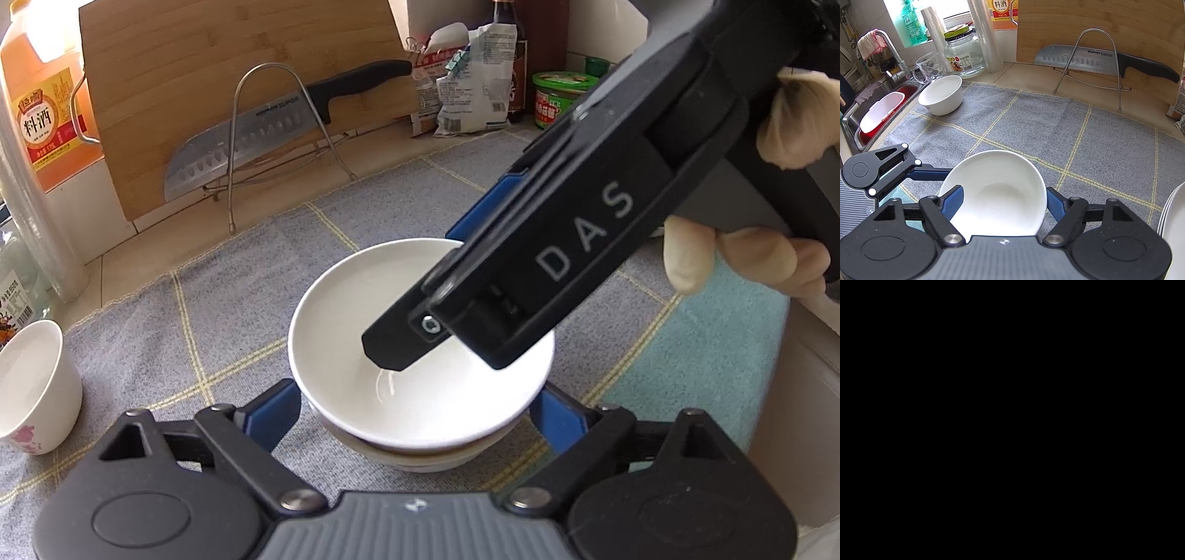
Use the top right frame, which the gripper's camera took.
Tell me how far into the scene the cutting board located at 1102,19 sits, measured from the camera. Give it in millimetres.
Approximately 223 mm
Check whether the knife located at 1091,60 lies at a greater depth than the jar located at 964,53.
No
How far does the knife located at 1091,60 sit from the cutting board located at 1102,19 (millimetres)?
Approximately 90 mm
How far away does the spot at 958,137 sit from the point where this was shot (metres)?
Approximately 0.306 m
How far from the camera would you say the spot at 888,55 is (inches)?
Approximately 27.8 in
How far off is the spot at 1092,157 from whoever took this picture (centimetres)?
Approximately 24.0 cm
